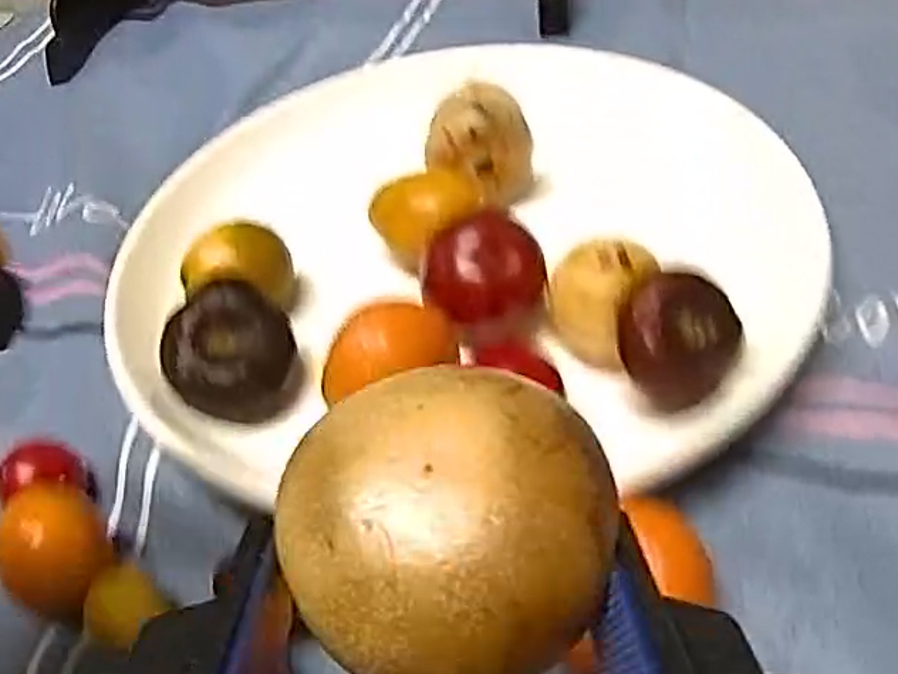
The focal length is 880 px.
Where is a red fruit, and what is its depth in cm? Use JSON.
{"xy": [483, 270], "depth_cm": 27.2}
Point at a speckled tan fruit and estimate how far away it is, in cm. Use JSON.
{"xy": [444, 515], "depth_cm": 9.7}
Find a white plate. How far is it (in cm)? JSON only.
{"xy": [641, 148], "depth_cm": 35.5}
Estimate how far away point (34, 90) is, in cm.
53.6
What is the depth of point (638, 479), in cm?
21.3
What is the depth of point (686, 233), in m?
0.32
